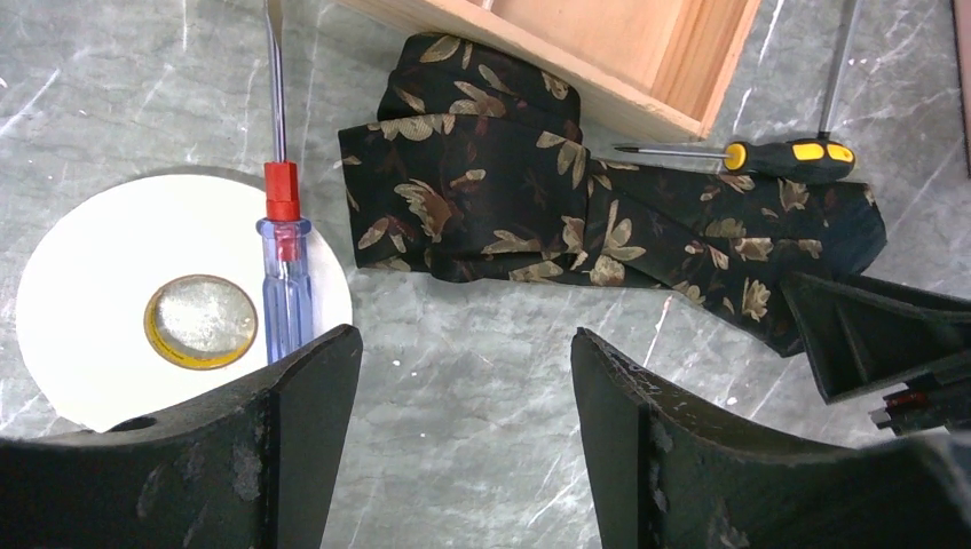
Question: Does the TCP fall short of the black-and-yellow screwdriver seen at x=807, y=160 after 30 cm along its heading?
Answer: no

Question: Estimate the left/right move needed to align the gripper with the blue screwdriver seen at x=284, y=228. Roughly is fine.
Answer: 7 cm left

Question: What is the Euclidean distance from the gripper fingertips to the wooden tray seen at x=641, y=52? Roughly is fine.
Answer: about 19 cm

Question: How far is the tape roll seen at x=140, y=294 from the end of the gripper fingers? Roughly is fine.
Answer: about 14 cm

Question: Q: lateral offset of the black-and-yellow screwdriver seen at x=807, y=160 from the end effector's fingertips. Roughly is fine.
Answer: 19 cm right

Question: What's the forward offset of the blue screwdriver seen at x=284, y=228 from the fingertips along the tool axis? Roughly is fine.
Answer: about 5 cm

